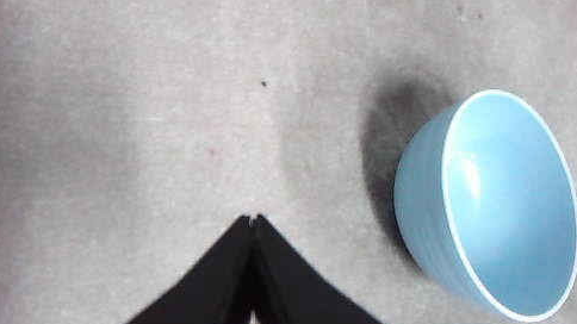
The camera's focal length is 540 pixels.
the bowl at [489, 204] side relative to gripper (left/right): right
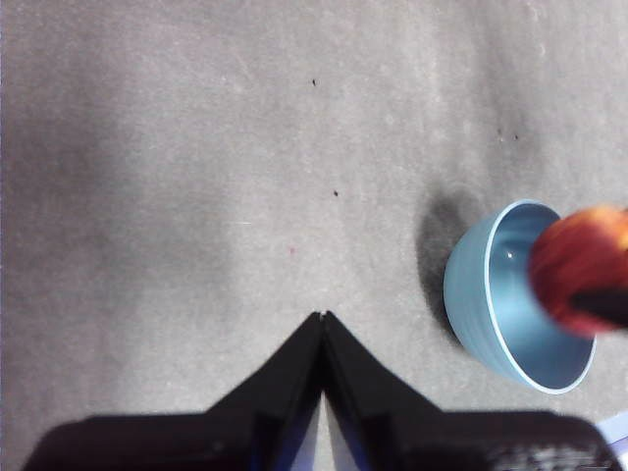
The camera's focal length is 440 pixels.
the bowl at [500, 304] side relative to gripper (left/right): right
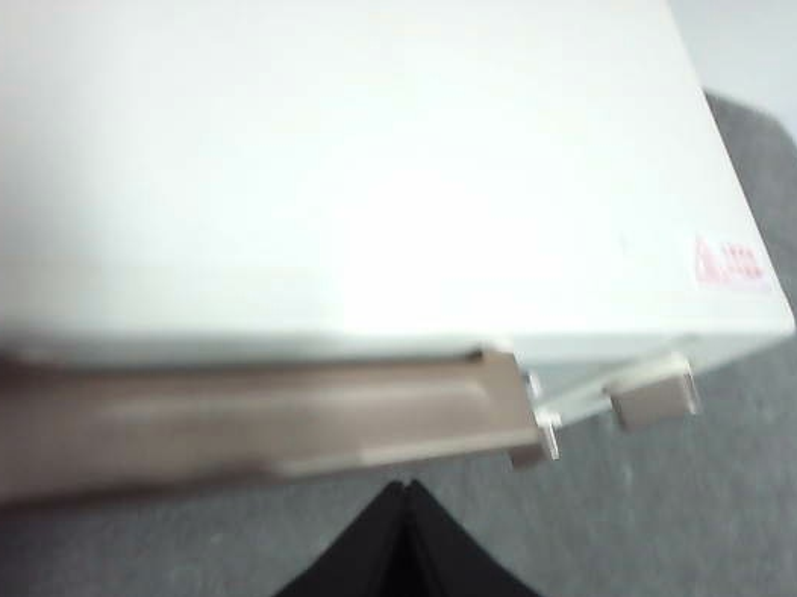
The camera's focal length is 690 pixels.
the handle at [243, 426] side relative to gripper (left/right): left
